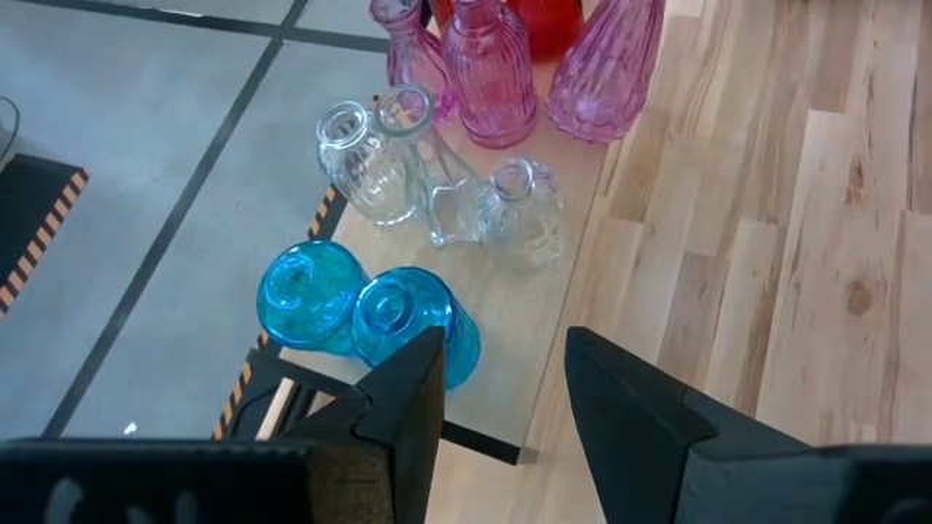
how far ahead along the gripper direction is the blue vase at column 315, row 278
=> 16.1 cm
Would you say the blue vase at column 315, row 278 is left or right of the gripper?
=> Left
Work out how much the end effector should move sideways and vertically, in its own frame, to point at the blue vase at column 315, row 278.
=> 10.1 cm left / 4.6 cm down
